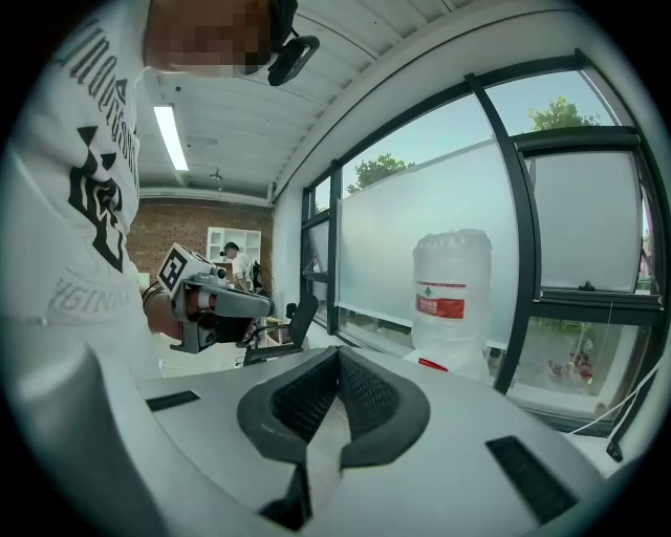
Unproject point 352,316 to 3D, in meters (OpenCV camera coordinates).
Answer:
(0.163, 0.550, 1.800)

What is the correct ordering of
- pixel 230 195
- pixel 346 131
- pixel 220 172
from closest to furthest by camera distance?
pixel 346 131
pixel 220 172
pixel 230 195

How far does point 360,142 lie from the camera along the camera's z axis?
1.493 metres

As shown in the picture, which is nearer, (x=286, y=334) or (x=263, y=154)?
(x=286, y=334)

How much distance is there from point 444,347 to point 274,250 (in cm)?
326.5

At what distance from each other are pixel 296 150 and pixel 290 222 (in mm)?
1156

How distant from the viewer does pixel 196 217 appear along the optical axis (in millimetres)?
2399

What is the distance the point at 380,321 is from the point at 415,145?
5.345ft

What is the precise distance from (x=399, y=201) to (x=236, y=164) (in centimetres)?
263.0

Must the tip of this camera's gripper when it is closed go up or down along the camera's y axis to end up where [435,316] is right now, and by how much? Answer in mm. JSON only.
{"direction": "down", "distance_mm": 88}

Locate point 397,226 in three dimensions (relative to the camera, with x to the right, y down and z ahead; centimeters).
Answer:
(48.1, -35.4, 121.9)

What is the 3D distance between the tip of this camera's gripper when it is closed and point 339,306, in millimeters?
1831

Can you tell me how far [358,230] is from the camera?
1.613 metres

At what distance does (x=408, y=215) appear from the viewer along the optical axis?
3.723 ft

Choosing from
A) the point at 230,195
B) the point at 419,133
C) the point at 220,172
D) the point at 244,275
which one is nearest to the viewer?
the point at 419,133

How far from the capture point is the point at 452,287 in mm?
388

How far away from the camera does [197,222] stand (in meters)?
2.418

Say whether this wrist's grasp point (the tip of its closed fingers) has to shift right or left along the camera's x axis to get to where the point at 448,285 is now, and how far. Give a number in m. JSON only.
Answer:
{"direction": "right", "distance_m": 0.318}

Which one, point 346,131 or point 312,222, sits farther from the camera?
point 312,222

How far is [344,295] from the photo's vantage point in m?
1.812

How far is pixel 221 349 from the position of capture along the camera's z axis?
1.809m

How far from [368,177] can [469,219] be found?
1.096 meters

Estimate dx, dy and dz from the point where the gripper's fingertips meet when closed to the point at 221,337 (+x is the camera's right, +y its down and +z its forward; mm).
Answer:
(-200, 67, 122)

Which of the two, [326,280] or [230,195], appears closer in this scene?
[326,280]

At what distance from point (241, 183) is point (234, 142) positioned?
3.863 feet

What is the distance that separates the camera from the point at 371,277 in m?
1.469

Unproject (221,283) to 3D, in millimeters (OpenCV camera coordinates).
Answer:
(-212, 26, 246)
